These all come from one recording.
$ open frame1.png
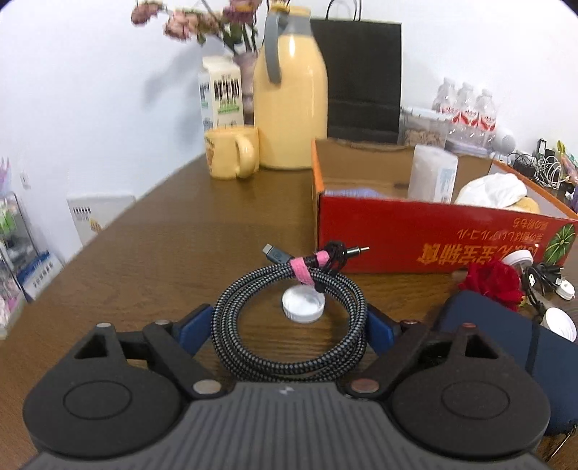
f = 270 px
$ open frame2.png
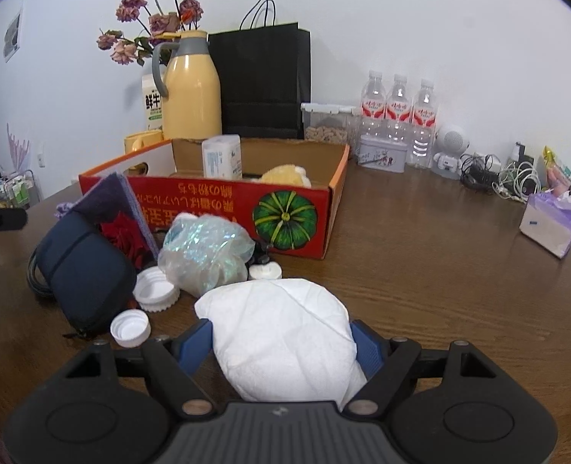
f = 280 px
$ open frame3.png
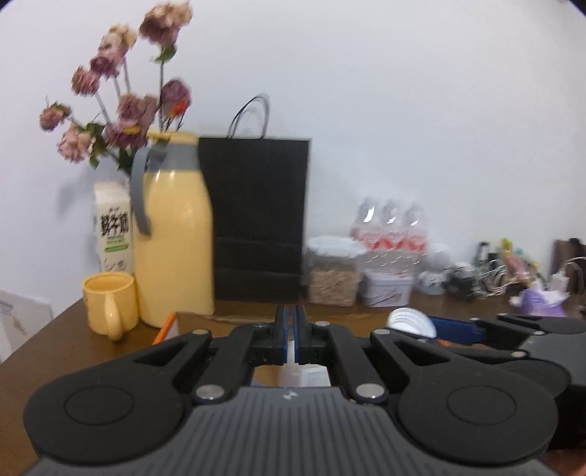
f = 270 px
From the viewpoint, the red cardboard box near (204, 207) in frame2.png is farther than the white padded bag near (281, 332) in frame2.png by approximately 14.7 cm.
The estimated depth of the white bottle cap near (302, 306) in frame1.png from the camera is 18.7 cm.
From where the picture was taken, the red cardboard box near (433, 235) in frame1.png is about 19.7 cm away.
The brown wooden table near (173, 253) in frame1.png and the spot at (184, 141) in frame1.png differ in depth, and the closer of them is the brown wooden table near (173, 253) in frame1.png.
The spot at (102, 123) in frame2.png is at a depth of 94.9 cm.
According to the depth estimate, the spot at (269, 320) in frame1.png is 18.7 cm from the camera.
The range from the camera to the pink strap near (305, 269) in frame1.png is 16.7 cm.
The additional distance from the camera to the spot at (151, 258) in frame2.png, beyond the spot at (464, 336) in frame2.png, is 7.3 cm.
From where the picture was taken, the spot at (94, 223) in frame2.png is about 24.6 cm away.
